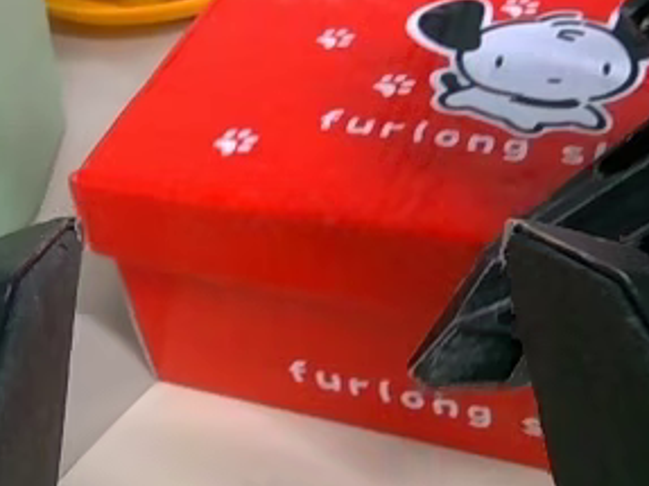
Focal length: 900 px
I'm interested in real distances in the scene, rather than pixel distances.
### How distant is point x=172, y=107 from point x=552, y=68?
Around 100 mm.

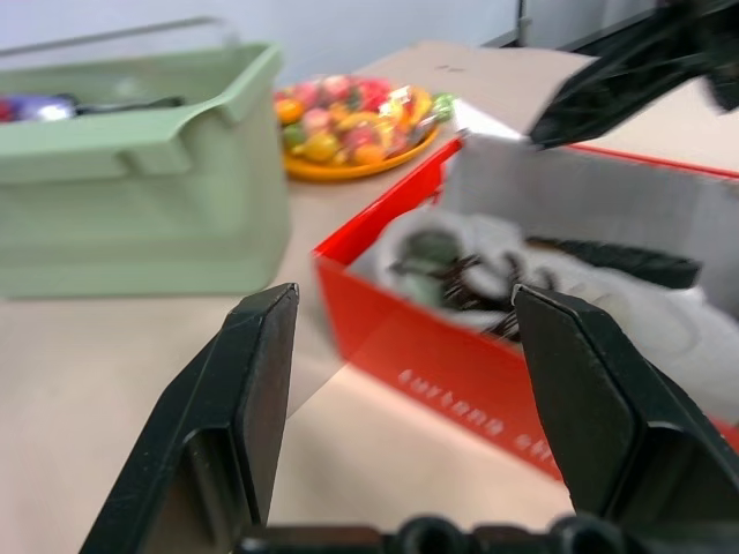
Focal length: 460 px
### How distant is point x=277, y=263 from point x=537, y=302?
Around 275 mm.

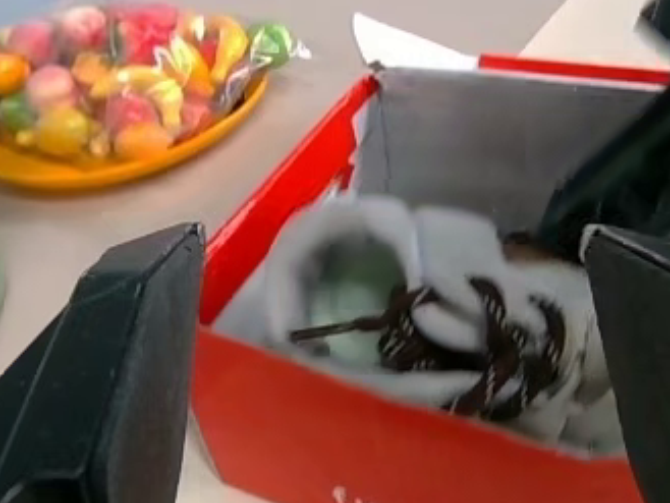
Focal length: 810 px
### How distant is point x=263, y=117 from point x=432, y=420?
Around 316 mm.

